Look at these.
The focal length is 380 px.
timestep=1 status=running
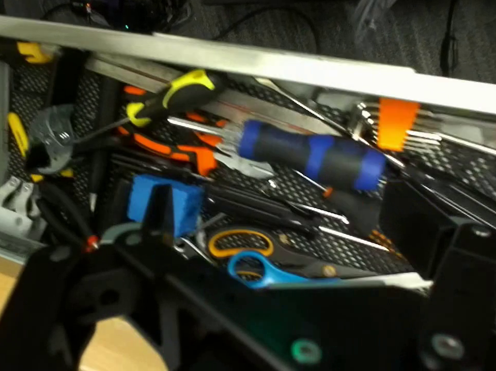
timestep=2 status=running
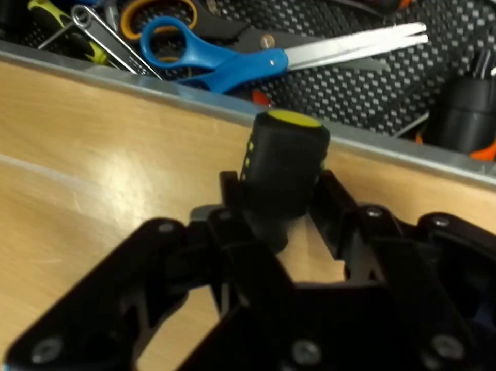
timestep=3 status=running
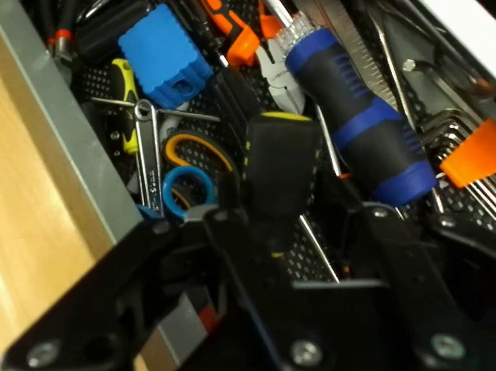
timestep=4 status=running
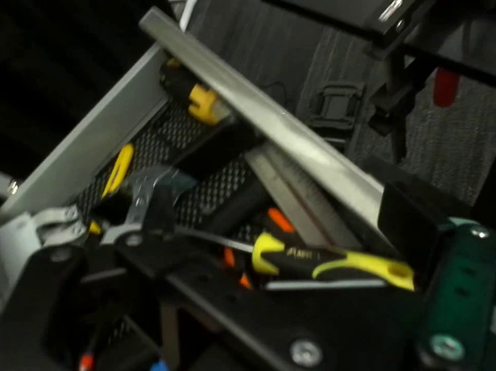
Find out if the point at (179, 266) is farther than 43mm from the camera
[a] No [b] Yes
b
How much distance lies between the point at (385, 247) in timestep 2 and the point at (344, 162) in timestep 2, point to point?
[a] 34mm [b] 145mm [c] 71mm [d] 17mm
c
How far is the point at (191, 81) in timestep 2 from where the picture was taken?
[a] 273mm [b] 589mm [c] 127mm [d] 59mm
a
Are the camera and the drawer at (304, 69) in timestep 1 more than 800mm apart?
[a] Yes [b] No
b
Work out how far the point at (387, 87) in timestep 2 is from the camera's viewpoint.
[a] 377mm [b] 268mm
b
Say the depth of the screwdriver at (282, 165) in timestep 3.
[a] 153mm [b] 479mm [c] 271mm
a
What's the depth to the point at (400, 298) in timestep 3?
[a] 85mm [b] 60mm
a
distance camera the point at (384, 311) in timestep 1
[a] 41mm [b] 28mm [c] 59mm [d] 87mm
d
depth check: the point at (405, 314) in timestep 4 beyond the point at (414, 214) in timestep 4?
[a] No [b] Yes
a
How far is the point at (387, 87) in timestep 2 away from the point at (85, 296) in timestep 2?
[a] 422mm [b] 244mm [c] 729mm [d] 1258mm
b
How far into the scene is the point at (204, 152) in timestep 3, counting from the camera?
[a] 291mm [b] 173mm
a
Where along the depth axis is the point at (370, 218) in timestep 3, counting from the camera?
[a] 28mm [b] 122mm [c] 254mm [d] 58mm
b
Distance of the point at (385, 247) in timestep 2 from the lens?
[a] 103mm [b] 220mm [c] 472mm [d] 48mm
a
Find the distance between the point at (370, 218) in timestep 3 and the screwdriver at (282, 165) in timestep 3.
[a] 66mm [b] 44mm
b
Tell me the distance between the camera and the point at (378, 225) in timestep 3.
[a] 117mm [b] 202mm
a
